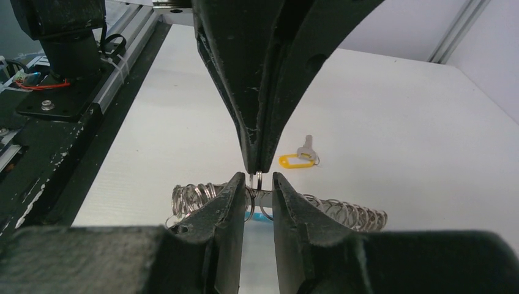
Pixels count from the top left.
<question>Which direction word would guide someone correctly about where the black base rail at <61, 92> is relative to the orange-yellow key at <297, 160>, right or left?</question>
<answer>Left</answer>
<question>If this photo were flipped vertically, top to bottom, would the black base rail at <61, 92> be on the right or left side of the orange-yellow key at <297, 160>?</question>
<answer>Left</answer>
